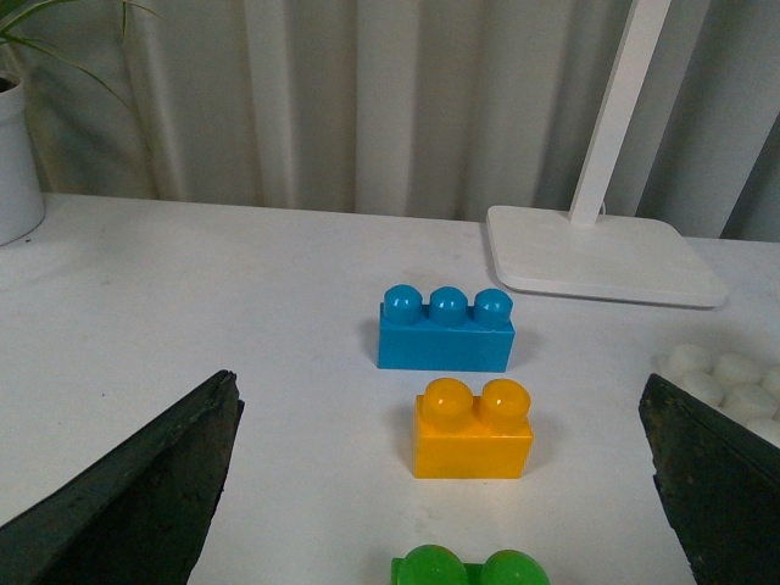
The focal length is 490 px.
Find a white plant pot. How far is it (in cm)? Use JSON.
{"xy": [22, 207], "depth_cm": 48.4}
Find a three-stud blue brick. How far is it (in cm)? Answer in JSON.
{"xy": [445, 334], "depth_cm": 34.2}
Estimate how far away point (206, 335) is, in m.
0.384
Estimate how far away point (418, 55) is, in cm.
54.1
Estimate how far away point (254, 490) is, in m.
0.271
